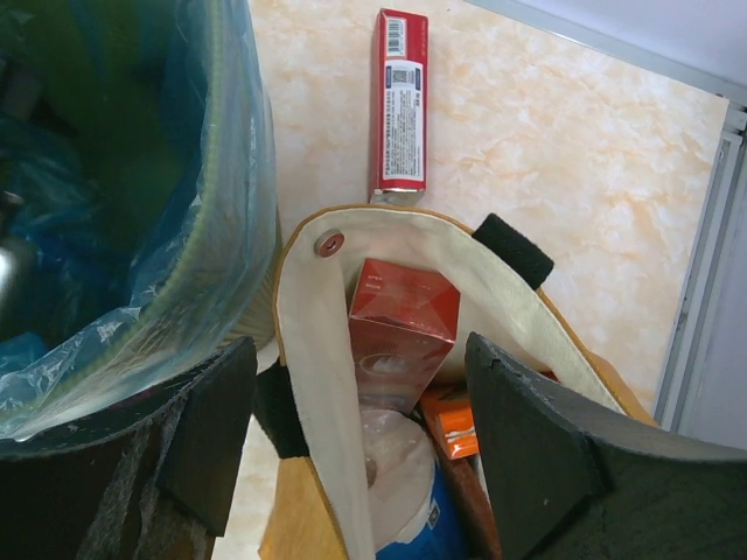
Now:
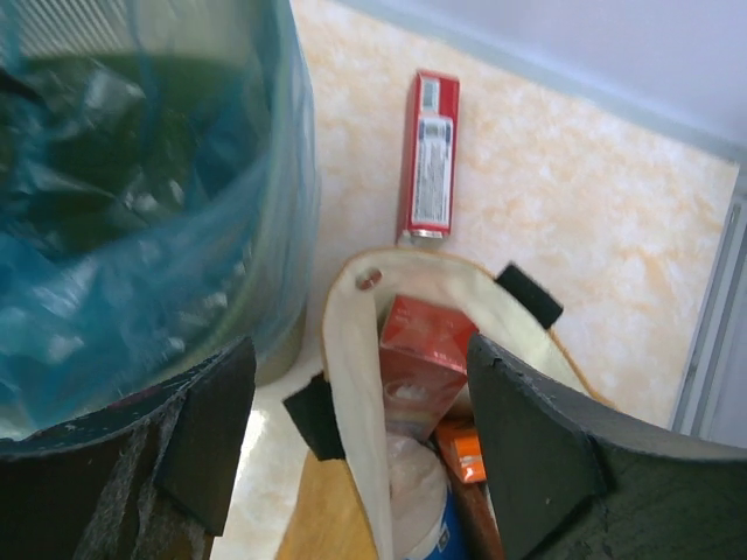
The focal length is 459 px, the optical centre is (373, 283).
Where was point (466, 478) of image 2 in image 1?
[453, 454]
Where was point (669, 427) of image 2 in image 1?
[661, 379]
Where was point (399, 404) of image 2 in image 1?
[379, 377]
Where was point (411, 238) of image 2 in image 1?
[384, 197]
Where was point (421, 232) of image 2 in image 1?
[395, 190]
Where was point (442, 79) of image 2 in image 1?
[409, 17]
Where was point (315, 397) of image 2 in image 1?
[272, 383]
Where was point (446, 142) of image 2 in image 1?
[416, 89]
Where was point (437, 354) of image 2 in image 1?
[414, 321]
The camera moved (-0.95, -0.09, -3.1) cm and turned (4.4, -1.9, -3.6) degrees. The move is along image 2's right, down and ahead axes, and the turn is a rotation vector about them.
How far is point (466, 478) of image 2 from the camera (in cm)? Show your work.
In image 1: (453, 454)
Lens distortion: small
With the camera's turn undone = (453, 454) rotated by (-4.4, 1.9, 3.6) degrees = (459, 502)
Disparity in y = 502 - 478 = 24 px
Pixels from centre = 502 - 283 = 219 px
Depth = (focal length * move down - pixels from centre * move ahead) / disparity = (459 * (-0.09) - 219 * (-3.1)) / 24 = (-41.31 - (-678.9)) / 24 = 637.59 / 24 = 26.6 cm
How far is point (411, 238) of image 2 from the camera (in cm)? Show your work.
In image 1: (384, 197)
Lens distortion: small
With the camera's turn undone = (384, 197) rotated by (-4.4, 1.9, 3.6) degrees = (403, 234)
Disparity in x = 403 - 411 = -8 px, too small to triangulate
Depth by eye: about 44.9 cm
